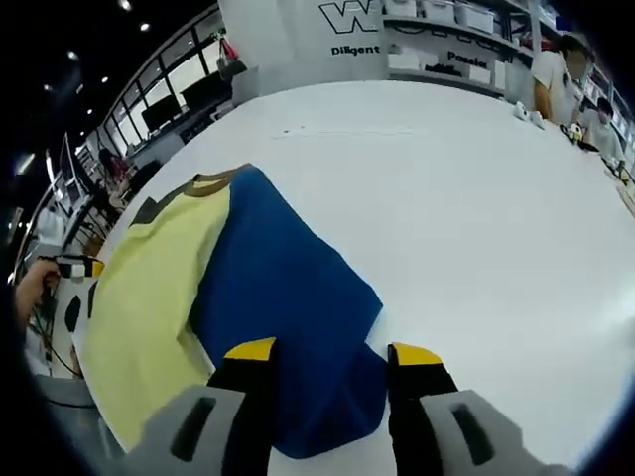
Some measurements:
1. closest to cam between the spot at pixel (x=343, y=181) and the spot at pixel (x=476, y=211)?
spot at pixel (x=476, y=211)
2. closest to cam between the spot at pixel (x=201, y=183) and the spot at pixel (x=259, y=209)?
spot at pixel (x=259, y=209)
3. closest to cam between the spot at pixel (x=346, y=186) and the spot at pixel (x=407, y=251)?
spot at pixel (x=407, y=251)
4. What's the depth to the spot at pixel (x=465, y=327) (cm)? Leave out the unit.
11.4
